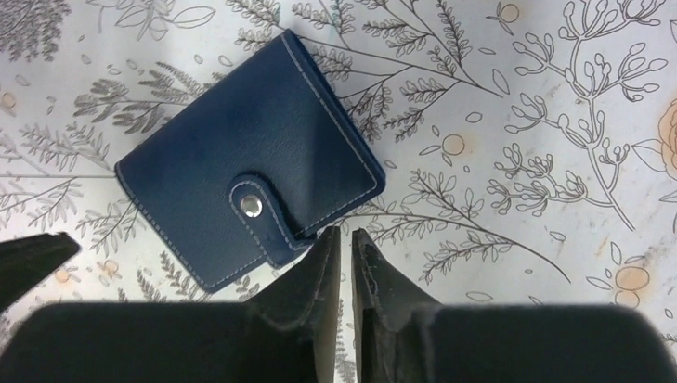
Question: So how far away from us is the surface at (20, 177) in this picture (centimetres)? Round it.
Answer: about 22cm

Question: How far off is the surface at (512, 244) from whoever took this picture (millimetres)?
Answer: about 172mm

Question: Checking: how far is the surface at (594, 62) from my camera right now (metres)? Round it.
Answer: about 0.15m

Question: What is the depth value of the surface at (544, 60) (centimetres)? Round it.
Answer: about 15cm

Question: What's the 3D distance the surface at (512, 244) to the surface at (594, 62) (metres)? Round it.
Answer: about 0.08m

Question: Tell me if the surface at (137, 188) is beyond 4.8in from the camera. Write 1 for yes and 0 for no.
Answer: 1

